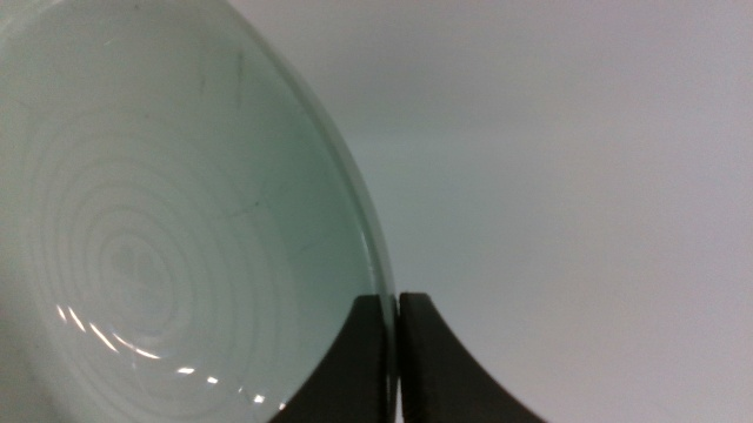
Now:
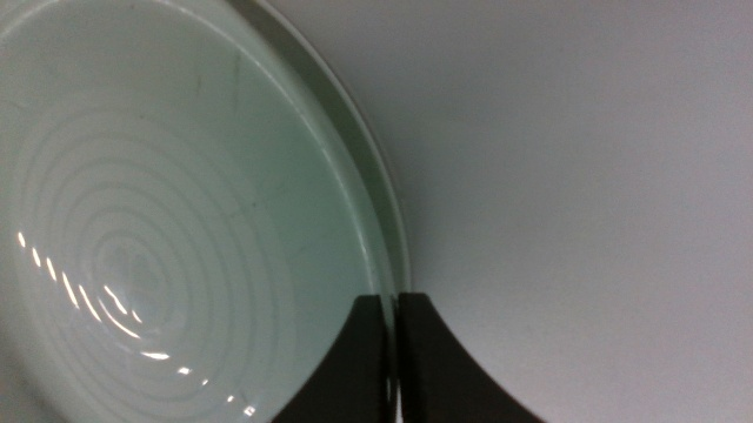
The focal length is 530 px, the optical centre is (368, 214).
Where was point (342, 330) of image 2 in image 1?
on the gripper
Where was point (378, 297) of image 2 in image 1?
on the gripper
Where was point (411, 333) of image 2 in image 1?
on the gripper
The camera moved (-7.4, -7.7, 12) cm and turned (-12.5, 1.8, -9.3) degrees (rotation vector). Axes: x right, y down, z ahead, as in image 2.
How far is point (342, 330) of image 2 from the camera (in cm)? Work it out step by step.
Match in image 1: it moves with the camera, so can't triangulate
Estimated depth ≈ 10.6 cm
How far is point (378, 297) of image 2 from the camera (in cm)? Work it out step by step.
Match in image 1: it moves with the camera, so can't triangulate
Estimated depth ≈ 12.2 cm
